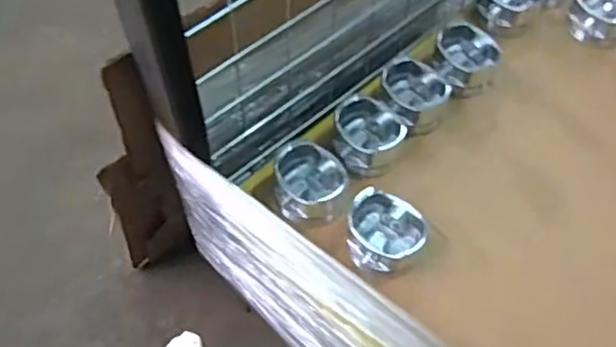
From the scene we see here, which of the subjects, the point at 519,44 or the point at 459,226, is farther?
the point at 519,44

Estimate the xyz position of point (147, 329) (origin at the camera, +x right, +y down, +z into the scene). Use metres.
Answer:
(-0.218, 0.213, 0.876)

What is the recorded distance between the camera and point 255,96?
2.092 feet

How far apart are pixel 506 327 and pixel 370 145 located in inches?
8.84

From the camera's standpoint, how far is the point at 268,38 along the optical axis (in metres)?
0.58

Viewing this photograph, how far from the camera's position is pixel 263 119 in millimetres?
676

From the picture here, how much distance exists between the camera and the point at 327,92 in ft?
2.41

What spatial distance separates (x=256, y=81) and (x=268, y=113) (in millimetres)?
62

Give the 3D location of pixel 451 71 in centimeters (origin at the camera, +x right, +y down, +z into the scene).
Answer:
(16.2, -11.5, 73.0)

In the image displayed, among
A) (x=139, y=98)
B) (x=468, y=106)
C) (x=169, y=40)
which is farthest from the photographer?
(x=468, y=106)

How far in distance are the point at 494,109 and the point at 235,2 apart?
0.36 m

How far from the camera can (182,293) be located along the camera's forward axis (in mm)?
893

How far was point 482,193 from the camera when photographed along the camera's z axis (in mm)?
685

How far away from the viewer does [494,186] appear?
2.264ft

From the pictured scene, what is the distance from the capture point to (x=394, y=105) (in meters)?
0.70

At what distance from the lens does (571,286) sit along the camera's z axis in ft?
2.06

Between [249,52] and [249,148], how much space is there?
149 mm

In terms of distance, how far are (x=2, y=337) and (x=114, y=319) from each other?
0.14 m

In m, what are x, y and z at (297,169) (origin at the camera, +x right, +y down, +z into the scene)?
(-0.012, -0.004, 0.679)

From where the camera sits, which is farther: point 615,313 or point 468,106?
point 468,106

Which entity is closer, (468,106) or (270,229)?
(270,229)

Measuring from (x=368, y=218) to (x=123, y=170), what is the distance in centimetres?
24.1

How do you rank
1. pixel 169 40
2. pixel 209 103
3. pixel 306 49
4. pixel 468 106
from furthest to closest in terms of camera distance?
pixel 468 106 > pixel 306 49 > pixel 209 103 > pixel 169 40
